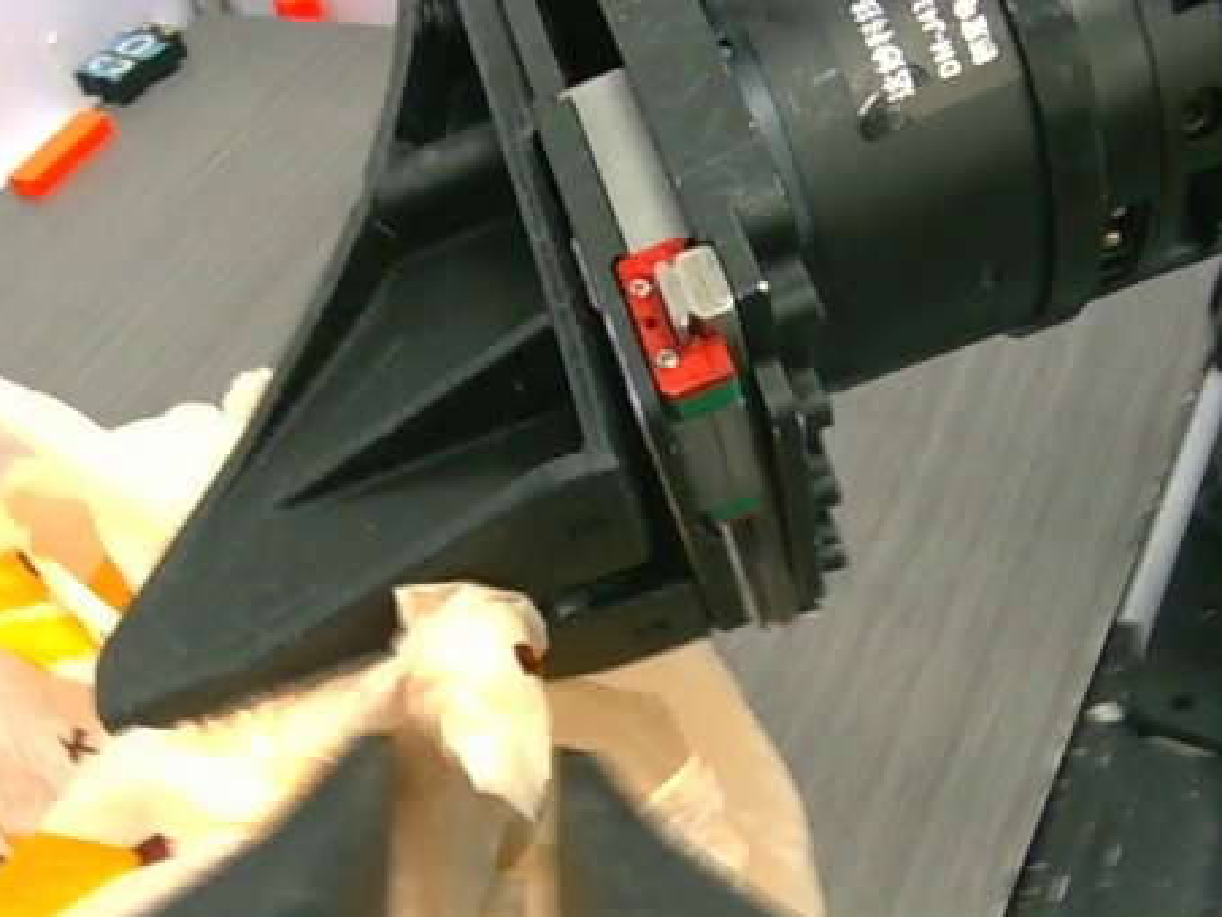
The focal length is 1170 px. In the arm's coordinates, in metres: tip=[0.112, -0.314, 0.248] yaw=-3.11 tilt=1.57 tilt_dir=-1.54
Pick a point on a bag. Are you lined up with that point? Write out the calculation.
Bag: pixel (22, 504)
Where the gripper would land if lowered vertically: (464, 774)
Error right in the picture ≈ -0.062 m
Error up in the picture ≈ 0.042 m
Picture right, in the arm's axes = (cos(yaw), sin(yaw)) = (cos(-3.11), sin(-3.11)) = (-1.000, -0.032)
Picture up, in the arm's axes = (-sin(yaw), cos(yaw)) = (0.032, -1.000)
Move = error right × picture right + error up × picture up = -0.062 × (-1.000, -0.032) + 0.042 × (0.032, -1.000) = (0.063, -0.040) m
New position = tip + move = (0.112, -0.314) + (0.063, -0.040) = (0.175, -0.354) m
Distance to move = √(0.063² + (-0.040)²) = 0.075 m
Lined up (within 0.02 m)? 0.075 ≥ 0.02, so no
